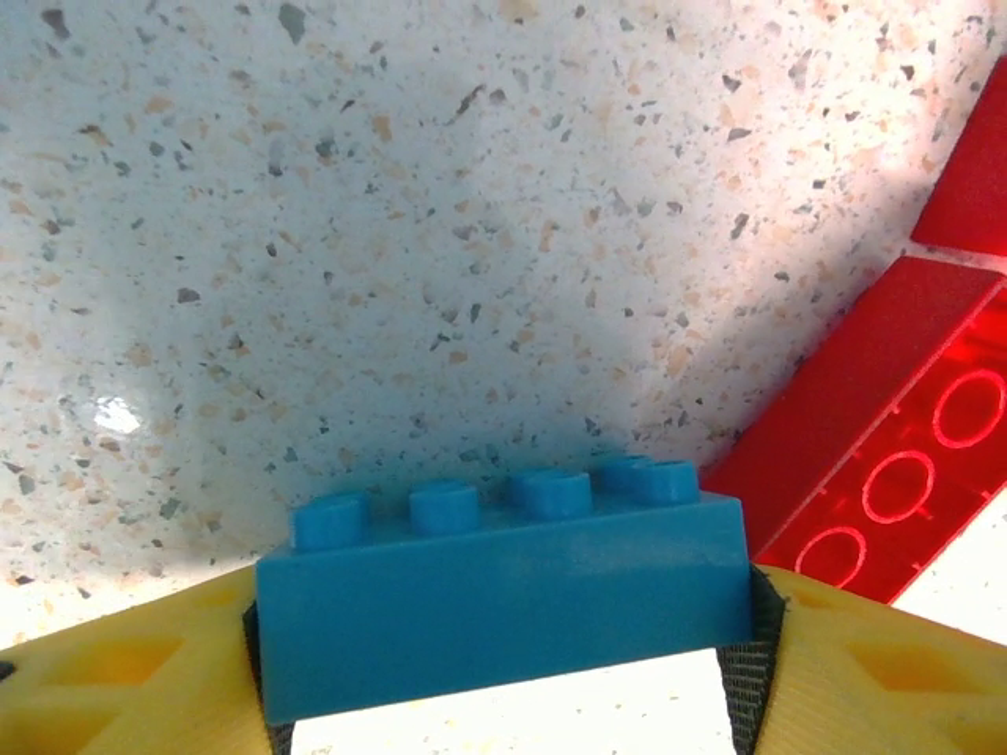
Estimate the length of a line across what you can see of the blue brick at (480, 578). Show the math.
Actual span ≈ 6.3 cm
Endpoints: (260, 617), (743, 533)
Span in the image = sqrt((743 - 260)^2 + (617 - 533)^2) = 490 px
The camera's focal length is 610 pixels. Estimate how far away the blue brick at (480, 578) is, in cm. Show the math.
Depth = focal length * actual span / span in the image = 610 * 6.3 / 490 = 7.8 cm
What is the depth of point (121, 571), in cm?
9.9
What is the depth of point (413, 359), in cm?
9.7
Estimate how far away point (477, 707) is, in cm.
12.3
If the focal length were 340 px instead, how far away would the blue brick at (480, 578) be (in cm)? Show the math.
Depth = focal length * actual span / span in the image = 340 * 6.3 / 490 = 4.4 cm
